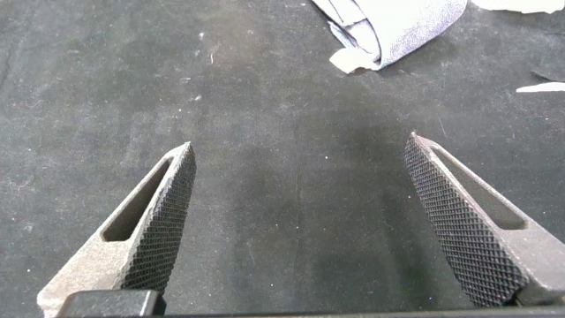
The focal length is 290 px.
1. Could you check which is nearer to the camera, pixel [53, 269] or pixel [450, 137]?
Pixel [53, 269].
2. Along the viewing direction, how far away is pixel [326, 254], in m?
0.18 m.
3. How far apart, point to point, are pixel [53, 269] and pixel [549, 213], in m?
0.33 m.
4. Farther one, pixel [440, 55] or pixel [549, 213]?
Pixel [440, 55].
